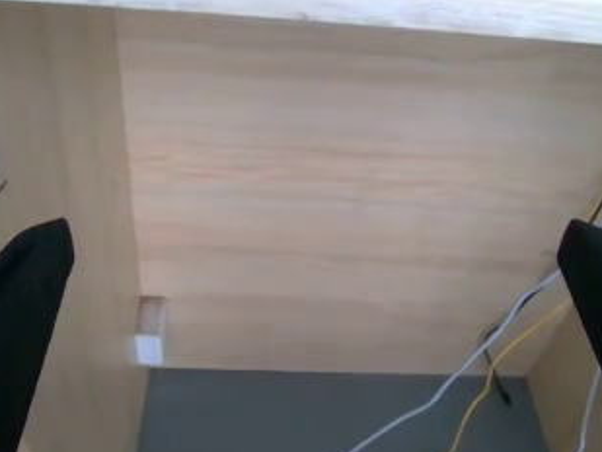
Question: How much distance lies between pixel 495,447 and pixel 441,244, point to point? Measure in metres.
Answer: 0.40

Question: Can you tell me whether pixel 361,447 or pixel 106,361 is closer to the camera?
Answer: pixel 106,361

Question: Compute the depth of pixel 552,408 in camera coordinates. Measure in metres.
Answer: 1.14

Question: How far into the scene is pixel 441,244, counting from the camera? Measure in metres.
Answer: 0.99

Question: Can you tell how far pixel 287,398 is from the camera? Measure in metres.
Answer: 1.14

